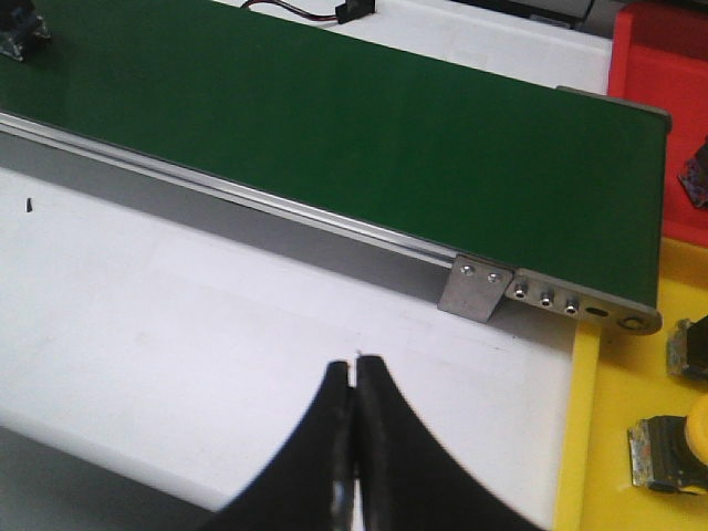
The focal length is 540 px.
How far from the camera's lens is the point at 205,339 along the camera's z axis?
35.0 cm

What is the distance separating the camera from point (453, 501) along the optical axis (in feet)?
0.213

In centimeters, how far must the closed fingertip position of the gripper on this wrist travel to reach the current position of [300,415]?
22.3

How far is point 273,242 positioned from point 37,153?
202 millimetres

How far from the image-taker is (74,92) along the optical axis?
0.360 m

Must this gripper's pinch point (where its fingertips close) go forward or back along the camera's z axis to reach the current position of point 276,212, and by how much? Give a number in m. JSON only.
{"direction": "forward", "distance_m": 0.215}

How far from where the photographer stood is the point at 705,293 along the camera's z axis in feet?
1.236

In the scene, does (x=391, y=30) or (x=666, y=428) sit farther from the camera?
(x=391, y=30)

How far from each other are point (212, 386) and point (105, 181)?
0.185m

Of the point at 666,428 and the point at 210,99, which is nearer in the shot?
the point at 666,428

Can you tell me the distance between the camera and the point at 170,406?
327mm

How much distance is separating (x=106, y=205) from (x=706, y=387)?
0.422m

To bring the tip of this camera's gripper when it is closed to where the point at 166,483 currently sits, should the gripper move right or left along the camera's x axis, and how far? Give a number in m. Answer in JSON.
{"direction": "left", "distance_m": 0.105}

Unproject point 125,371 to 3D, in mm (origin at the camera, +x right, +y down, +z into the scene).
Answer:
(-139, 73, 338)

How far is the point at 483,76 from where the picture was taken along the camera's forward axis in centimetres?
38.0

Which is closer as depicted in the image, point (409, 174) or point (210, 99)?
point (409, 174)

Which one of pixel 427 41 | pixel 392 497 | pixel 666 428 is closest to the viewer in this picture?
pixel 392 497

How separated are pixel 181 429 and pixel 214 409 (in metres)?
0.021

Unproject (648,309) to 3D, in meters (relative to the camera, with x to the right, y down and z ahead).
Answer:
(0.159, 0.030, 0.293)

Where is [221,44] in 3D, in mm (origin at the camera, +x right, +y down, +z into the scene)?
(-91, -147, 388)

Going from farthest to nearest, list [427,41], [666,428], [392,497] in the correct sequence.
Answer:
[427,41]
[666,428]
[392,497]

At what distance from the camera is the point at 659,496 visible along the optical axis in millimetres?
310

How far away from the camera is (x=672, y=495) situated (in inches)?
12.23

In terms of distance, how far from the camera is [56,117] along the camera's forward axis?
0.348 meters

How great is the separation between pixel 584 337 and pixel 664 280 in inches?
3.92

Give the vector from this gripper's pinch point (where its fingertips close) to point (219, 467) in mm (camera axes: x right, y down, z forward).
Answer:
(-77, 89, 194)

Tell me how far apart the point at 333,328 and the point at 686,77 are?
0.393 metres
